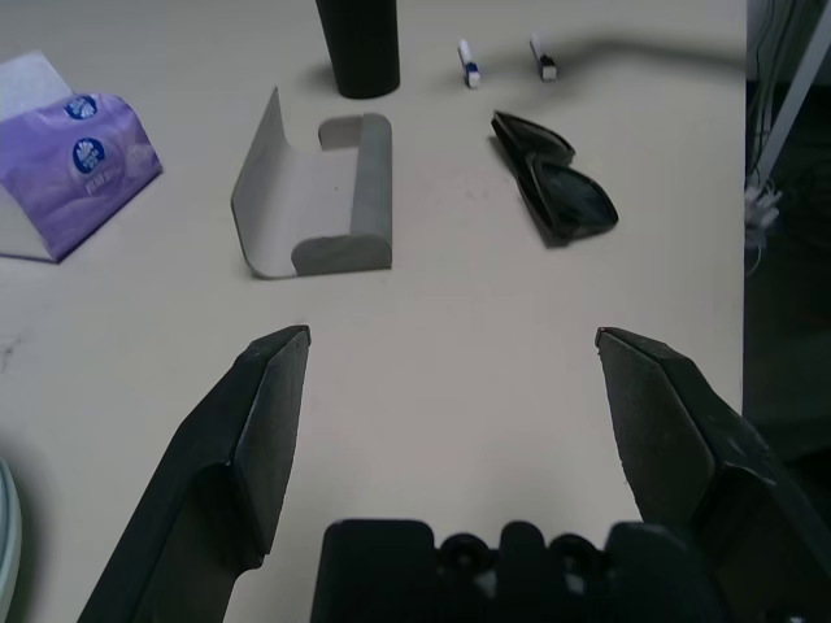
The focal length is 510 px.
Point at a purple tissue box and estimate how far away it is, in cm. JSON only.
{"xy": [79, 155], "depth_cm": 32.7}
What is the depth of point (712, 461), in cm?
7.6
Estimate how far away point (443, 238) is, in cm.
30.6
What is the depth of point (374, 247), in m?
0.28
